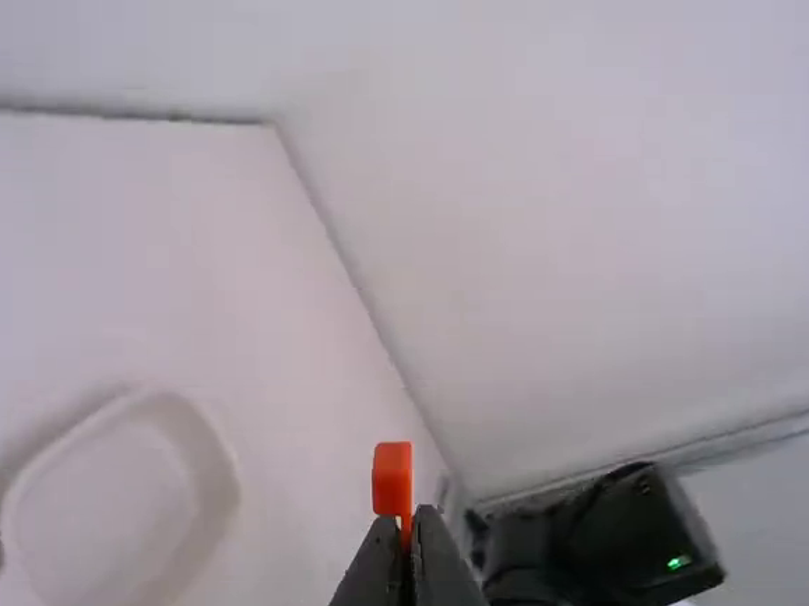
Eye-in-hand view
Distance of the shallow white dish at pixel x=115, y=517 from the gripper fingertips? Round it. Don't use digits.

thirty-nine centimetres

